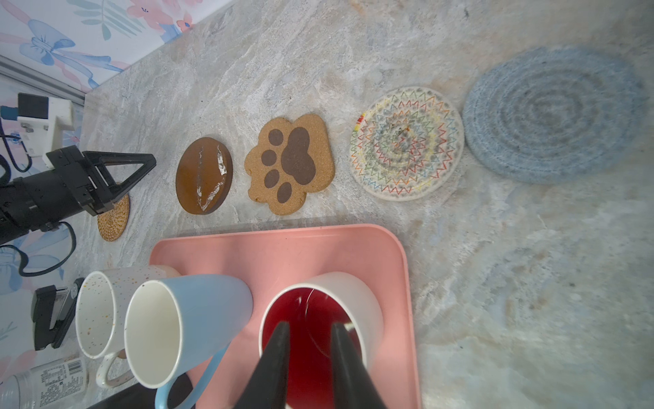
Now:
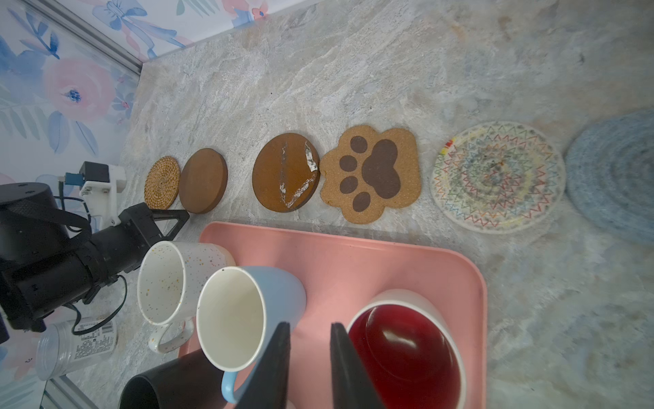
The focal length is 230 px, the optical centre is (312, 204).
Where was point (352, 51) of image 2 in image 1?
[268, 45]
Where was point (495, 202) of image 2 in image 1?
[406, 168]
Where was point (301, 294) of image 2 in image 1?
[242, 296]
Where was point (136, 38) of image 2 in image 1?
[71, 70]
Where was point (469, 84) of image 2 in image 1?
[373, 57]
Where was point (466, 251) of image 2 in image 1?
[388, 222]
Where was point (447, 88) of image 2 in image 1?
[355, 64]
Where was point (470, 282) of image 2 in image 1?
[394, 252]
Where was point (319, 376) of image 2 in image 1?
hidden
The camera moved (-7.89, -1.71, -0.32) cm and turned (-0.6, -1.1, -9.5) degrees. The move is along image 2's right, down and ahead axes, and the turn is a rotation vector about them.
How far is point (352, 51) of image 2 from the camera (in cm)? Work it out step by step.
Match in image 1: (268, 45)
Lens distortion: small, but non-square pixels can throw off triangulation
Depth ~ 33.6 cm
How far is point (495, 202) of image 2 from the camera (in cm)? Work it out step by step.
Match in image 1: (406, 168)
Lens distortion: small
Without the rotation = (406, 168) rotated by (0.6, 1.1, 9.5) degrees = (416, 182)
Shift in x = 416 - 495 = -79 px
Pixels from centre = 416 - 312 = 104 px
Depth = (focal length * move right - pixels from centre * move ahead) / shift = (230 * (-7.89) - 104 * (-0.32)) / (-79) = (-1814.7 - (-33.28)) / (-79) = -1781.42 / (-79) = 22.5 cm
